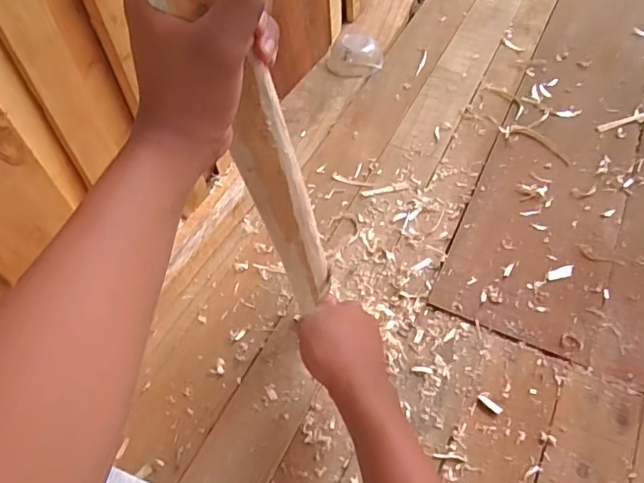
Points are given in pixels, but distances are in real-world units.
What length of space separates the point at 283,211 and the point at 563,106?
0.60 m

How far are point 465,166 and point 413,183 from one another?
0.278ft

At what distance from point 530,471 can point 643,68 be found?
71.2 cm

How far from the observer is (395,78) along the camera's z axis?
88.4 centimetres

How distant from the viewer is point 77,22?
47.8 cm

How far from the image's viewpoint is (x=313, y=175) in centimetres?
76.5

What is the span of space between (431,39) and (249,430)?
0.75 meters

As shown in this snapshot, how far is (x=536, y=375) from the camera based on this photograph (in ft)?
1.90

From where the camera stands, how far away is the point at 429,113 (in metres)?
0.83

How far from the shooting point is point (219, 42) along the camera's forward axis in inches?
10.76

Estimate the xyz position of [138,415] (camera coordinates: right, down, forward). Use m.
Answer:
(-0.202, 0.191, 0.570)

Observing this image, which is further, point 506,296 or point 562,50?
point 562,50

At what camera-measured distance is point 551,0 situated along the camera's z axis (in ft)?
3.32

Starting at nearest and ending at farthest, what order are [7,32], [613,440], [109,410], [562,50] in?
[109,410] → [7,32] → [613,440] → [562,50]

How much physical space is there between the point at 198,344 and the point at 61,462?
0.41 m

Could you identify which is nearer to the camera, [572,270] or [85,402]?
[85,402]

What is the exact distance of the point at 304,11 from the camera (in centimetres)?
83.2

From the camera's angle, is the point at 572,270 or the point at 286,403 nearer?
the point at 286,403

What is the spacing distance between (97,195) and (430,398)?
430 millimetres

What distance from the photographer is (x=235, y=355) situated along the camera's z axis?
0.61 meters

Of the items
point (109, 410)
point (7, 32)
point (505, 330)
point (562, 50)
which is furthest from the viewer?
point (562, 50)

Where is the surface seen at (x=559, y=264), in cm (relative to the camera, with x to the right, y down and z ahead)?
(30.1, 2.9, 65.5)

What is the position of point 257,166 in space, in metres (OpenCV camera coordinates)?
(-0.048, -0.056, 0.384)
